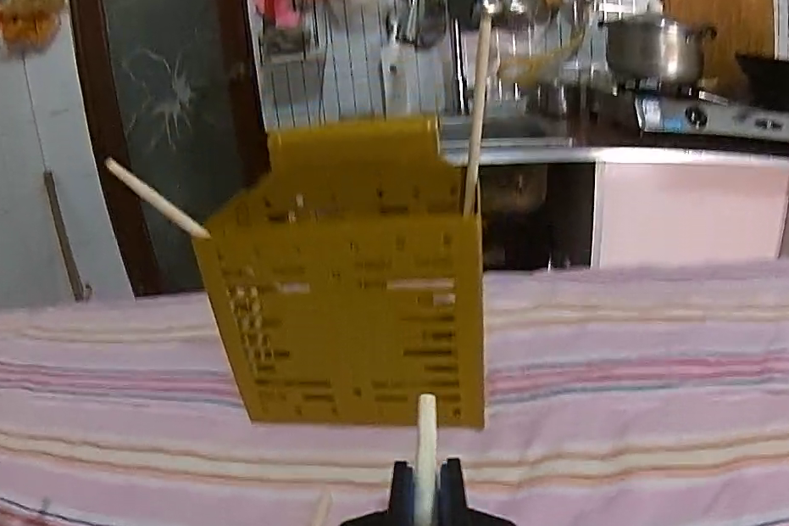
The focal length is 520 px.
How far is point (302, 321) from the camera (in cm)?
28.0
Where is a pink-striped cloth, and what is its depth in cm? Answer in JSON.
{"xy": [752, 441], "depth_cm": 26.0}
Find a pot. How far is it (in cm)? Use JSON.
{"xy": [644, 47], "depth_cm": 97.7}
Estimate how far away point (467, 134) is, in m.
1.126
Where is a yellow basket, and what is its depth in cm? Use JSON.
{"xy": [343, 273], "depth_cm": 26.1}
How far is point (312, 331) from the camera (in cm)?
28.2
